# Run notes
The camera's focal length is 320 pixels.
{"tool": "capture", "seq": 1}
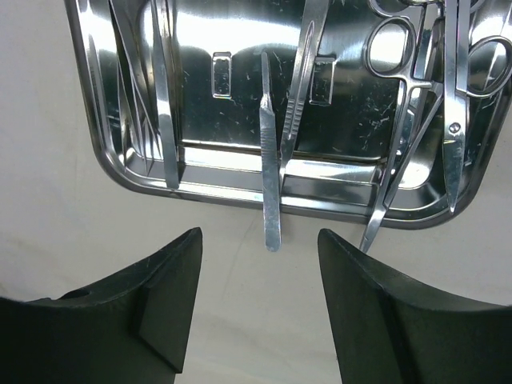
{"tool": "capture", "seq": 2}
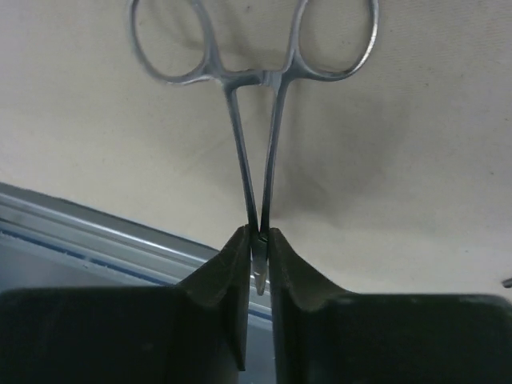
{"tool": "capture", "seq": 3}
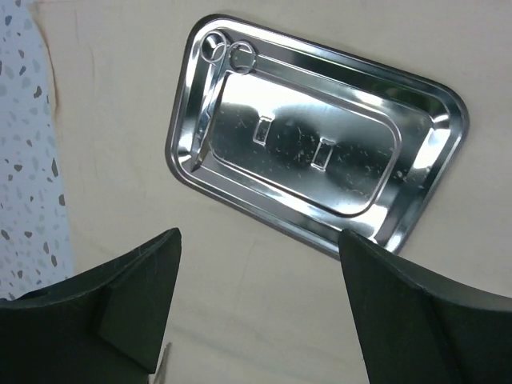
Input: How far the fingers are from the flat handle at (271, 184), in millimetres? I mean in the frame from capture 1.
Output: 59 mm
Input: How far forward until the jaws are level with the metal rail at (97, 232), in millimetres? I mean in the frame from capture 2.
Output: 47 mm
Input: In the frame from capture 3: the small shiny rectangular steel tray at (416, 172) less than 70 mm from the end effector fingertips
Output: no
